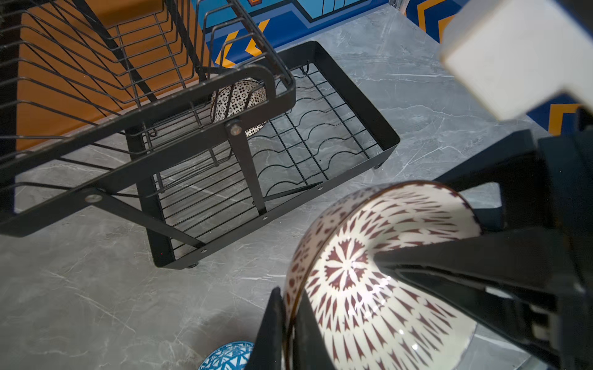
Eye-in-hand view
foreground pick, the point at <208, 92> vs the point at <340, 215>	The point at <340, 215>
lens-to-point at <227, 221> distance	35.6 centimetres
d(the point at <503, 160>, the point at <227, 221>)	33.9 centimetres
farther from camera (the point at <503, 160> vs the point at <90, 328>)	The point at <90, 328>
